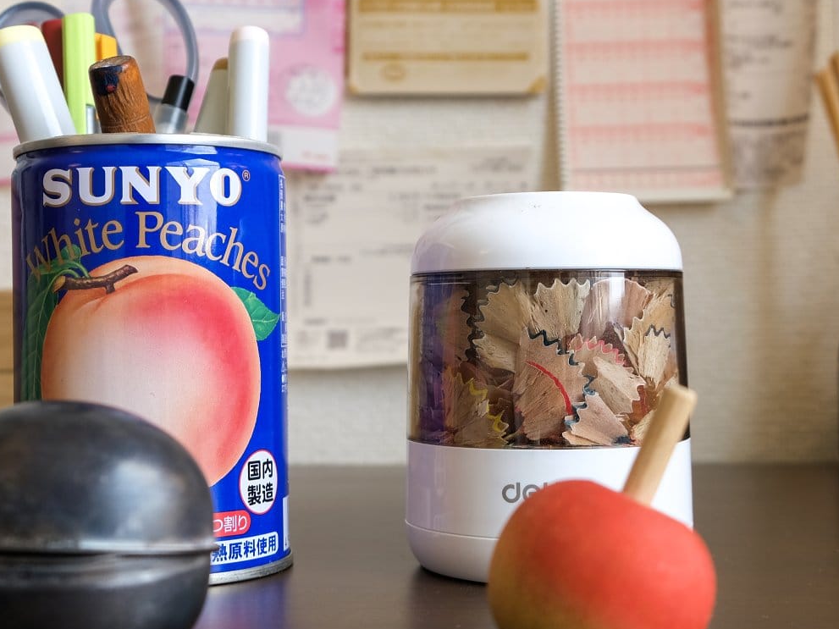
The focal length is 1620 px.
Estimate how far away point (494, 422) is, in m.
0.445
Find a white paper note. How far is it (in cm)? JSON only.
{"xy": [769, 18], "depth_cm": 75.2}
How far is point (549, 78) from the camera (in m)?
0.761
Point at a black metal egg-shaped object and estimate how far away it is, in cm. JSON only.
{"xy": [46, 544], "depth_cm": 35.6}
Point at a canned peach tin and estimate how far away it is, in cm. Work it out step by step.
Location: (164, 307)
Edge pixels: (90, 138), (279, 568)
Span in pixels = sqrt((279 - 90)^2 + (568 - 138)^2) = 470 px
Real span: about 13.0 cm
Distance = focal length * real span / span in pixels = 1620 * 13.0 / 470 = 44.8 cm
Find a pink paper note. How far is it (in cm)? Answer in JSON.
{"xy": [638, 46], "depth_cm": 75.8}
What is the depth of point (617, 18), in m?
0.758
